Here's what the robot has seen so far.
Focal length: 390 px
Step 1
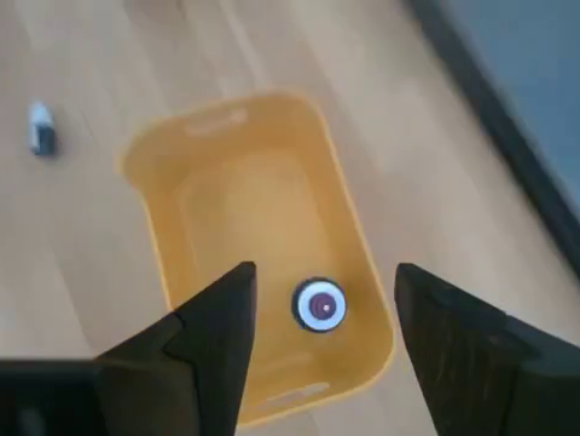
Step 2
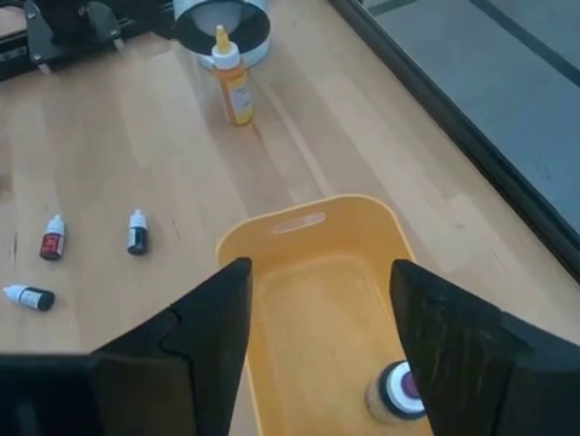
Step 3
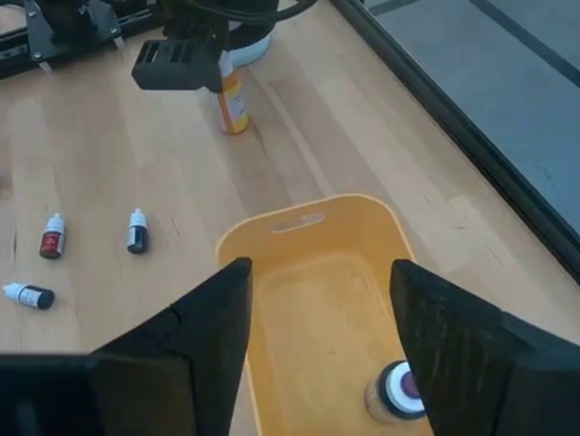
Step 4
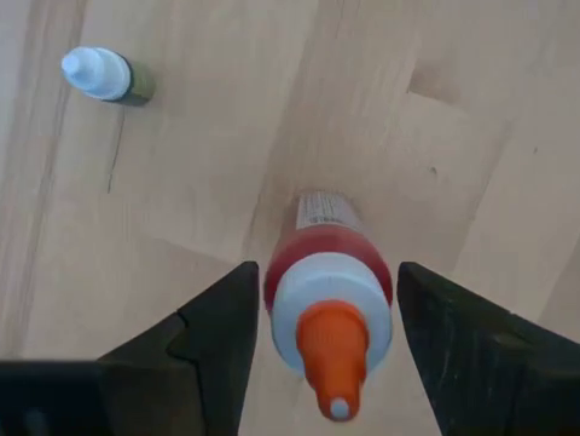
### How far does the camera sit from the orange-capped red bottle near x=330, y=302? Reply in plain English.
The image puts the orange-capped red bottle near x=330, y=302 at a depth of 8.0 centimeters.

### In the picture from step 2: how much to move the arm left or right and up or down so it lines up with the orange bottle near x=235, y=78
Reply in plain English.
In the wrist camera view, aligning the jaws with the orange bottle near x=235, y=78 takes a move of 6.4 centimeters to the left and 4.7 centimeters up.

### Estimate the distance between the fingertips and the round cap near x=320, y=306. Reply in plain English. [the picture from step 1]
The gap from the gripper tips to the round cap near x=320, y=306 is around 11.3 centimeters.

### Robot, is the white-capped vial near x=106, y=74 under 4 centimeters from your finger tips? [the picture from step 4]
no

